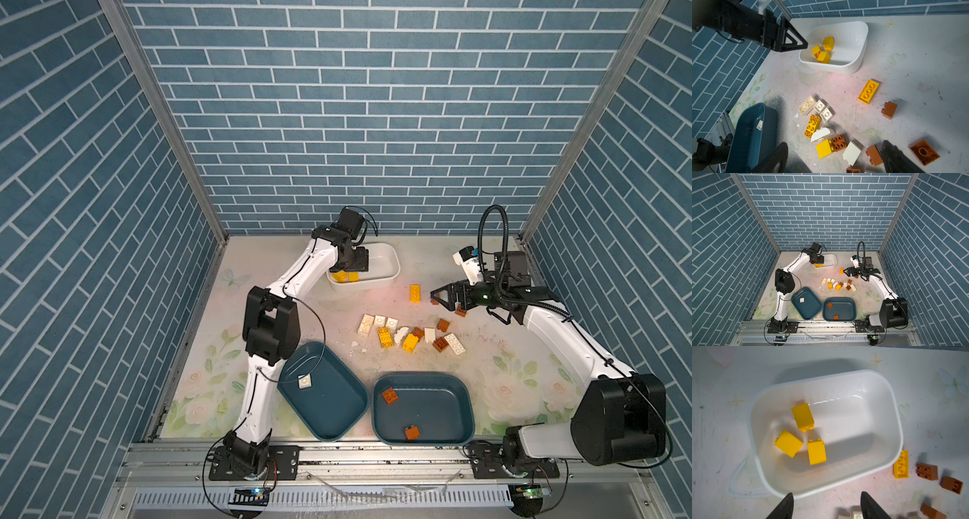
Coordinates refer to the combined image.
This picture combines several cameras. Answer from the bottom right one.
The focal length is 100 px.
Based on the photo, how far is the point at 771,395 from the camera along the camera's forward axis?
148 mm

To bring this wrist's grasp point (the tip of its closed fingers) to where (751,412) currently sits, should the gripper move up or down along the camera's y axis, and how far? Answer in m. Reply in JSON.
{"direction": "up", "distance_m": 0.088}

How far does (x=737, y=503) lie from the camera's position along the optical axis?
0.19 meters

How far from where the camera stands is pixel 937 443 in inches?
10.59

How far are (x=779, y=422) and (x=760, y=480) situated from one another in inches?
4.63

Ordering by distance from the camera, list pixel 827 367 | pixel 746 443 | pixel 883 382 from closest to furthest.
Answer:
pixel 883 382 < pixel 746 443 < pixel 827 367

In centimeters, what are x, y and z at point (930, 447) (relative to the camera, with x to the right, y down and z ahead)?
(28.3, 1.6, 26.5)

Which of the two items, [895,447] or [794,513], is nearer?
[895,447]

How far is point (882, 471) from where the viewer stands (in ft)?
0.80

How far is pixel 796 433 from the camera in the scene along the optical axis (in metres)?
0.21

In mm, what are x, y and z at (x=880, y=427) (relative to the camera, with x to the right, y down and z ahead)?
(117, -27, 211)

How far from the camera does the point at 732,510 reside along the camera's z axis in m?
0.19

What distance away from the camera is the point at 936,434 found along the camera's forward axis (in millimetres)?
269

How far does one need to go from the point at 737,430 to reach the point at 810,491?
186 millimetres

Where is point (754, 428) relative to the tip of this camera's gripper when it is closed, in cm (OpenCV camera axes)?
(-10.9, -6.8, 5.4)

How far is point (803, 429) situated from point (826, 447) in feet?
0.20

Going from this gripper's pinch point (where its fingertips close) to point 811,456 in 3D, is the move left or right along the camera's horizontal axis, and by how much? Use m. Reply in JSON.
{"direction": "left", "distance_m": 0.029}

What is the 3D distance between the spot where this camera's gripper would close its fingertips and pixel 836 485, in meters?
0.07

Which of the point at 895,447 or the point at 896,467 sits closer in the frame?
the point at 895,447

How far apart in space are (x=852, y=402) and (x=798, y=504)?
0.25m

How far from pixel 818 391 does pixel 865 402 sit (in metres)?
0.12

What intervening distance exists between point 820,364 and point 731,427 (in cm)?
22.4

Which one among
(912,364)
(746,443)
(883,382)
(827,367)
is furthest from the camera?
(912,364)

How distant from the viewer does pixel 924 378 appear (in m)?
0.27

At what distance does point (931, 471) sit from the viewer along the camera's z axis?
8.98 inches

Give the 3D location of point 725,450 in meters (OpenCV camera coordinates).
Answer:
(-0.201, 0.018, 0.192)

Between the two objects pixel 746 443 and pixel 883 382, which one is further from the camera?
pixel 746 443
